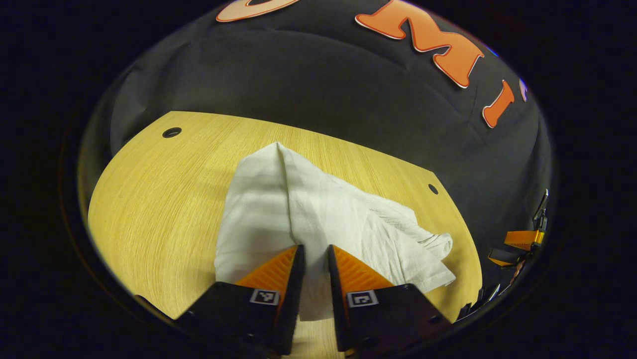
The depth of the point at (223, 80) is 11 in.
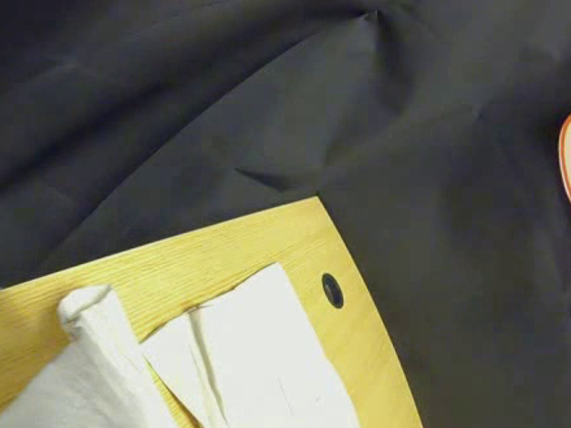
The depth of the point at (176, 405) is 11 in.
